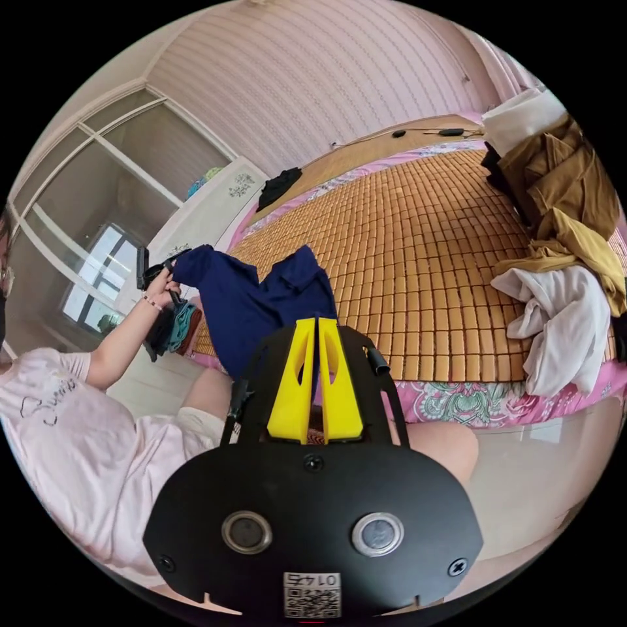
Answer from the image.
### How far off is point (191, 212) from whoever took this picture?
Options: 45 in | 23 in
45 in

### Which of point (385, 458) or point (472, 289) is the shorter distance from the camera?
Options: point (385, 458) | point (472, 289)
point (385, 458)

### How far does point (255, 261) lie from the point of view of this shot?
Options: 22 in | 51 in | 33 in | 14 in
33 in

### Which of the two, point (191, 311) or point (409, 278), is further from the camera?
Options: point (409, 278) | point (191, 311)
point (191, 311)

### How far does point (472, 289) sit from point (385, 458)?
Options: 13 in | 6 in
13 in

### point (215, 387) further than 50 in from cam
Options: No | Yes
No

